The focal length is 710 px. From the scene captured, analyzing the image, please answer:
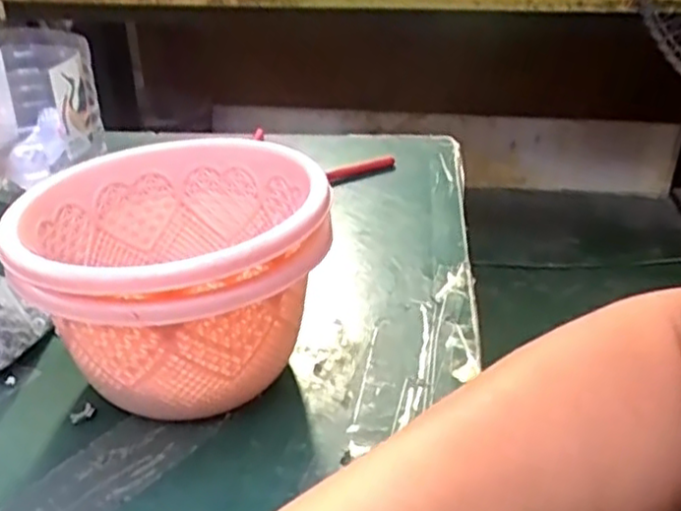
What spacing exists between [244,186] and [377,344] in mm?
114

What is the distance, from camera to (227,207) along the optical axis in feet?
1.317

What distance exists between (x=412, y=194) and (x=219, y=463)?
30.4 cm

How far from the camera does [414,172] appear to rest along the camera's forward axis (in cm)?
60.3

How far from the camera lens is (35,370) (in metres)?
0.380

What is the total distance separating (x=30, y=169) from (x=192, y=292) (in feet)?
1.180

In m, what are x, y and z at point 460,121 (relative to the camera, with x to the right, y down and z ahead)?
(0.351, -0.393, 2.124)

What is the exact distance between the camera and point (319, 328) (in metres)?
0.409

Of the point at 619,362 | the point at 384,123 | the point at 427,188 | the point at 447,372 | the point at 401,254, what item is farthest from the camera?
the point at 384,123

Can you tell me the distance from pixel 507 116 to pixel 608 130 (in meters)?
0.331

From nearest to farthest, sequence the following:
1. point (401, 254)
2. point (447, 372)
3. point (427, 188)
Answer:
1. point (447, 372)
2. point (401, 254)
3. point (427, 188)

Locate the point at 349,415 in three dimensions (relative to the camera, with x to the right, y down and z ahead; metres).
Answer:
(0.005, 0.078, 0.350)

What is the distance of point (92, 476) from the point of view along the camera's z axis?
31.6 centimetres

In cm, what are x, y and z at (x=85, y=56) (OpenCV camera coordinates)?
(-20.0, -15.5, 55.9)

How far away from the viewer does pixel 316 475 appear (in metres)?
0.314

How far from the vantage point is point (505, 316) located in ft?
5.530

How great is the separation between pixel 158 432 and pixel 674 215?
2152 millimetres

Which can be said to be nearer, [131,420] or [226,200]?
[131,420]

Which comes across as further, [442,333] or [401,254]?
[401,254]

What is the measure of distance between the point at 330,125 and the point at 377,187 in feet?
5.393

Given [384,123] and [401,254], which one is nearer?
[401,254]

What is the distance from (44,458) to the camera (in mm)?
325

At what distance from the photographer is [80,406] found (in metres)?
0.351
